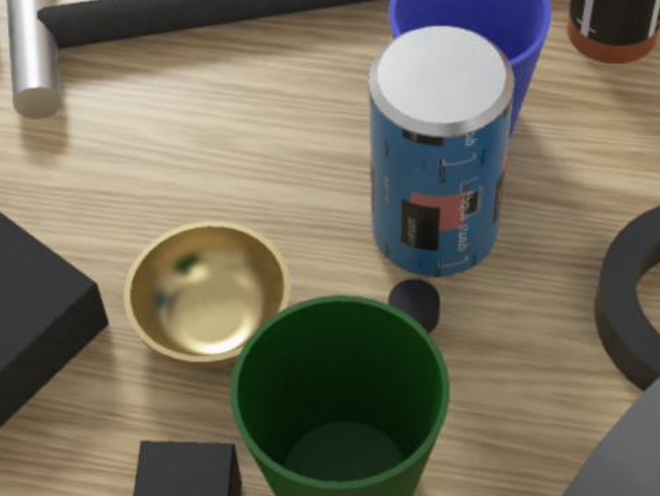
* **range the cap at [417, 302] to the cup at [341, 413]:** 7.0 centimetres.
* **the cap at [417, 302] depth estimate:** 71.3 centimetres.
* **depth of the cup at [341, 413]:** 68.4 centimetres.
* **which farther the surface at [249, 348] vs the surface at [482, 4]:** The surface at [482, 4].
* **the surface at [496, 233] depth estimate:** 73.6 centimetres.
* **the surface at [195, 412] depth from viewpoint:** 69.9 centimetres.
